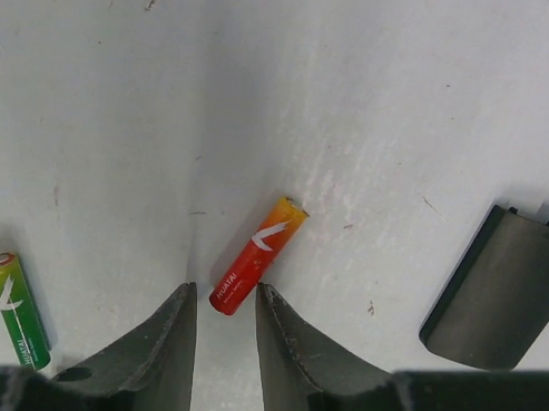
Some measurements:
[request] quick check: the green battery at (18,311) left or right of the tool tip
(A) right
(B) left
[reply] B
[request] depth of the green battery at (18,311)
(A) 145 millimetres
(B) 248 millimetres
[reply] A
